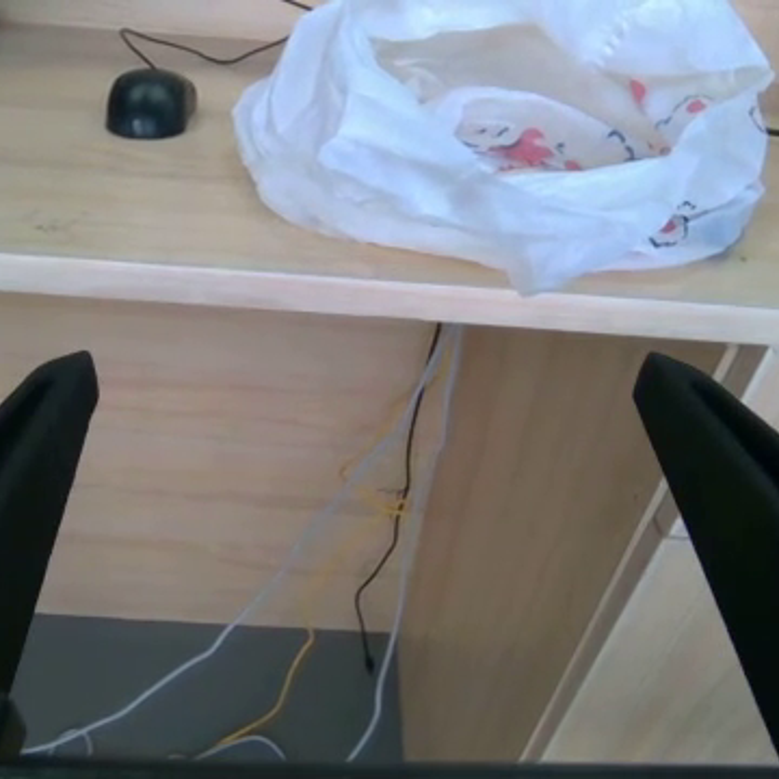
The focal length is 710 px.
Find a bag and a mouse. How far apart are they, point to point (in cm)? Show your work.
Bag: at (524, 137), depth ≈ 46.4 cm
Mouse: at (154, 94), depth ≈ 44.2 cm
Gap in the image plane ≈ 24.0 cm
Depth gap = 46.4 - 44.2 = 2.2 cm
Total distance = √(gap in the image plane² + depth gap²) = √(24.0² + 2.2²) = 24.1 cm
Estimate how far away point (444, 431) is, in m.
0.88
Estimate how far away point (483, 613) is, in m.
0.73
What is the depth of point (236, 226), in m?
0.34
